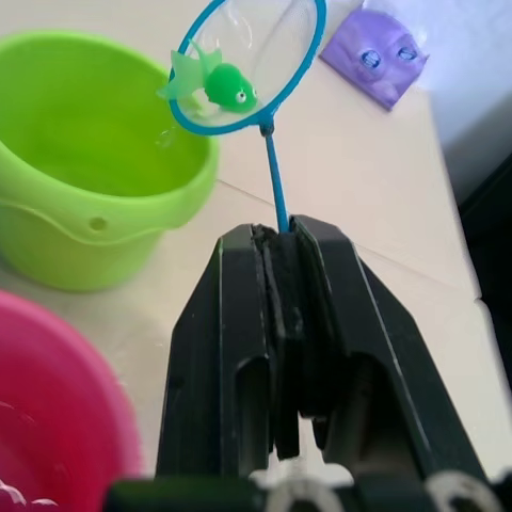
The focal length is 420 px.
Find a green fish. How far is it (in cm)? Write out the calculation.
Location: (219, 84)
Opposite edges: (208, 97), (218, 49)
Apparent span = sqrt((218 - 208)^2 + (97 - 49)^2) = 49 px
Physical span: about 1.9 cm
Distance from the camera = focal length * physical span / apparent span = 420 * 1.9 / 49 = 16.3 cm
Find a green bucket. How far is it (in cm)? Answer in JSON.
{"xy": [80, 160], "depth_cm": 24.6}
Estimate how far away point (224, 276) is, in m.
0.07
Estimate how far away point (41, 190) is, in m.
0.16
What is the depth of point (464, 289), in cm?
42.8
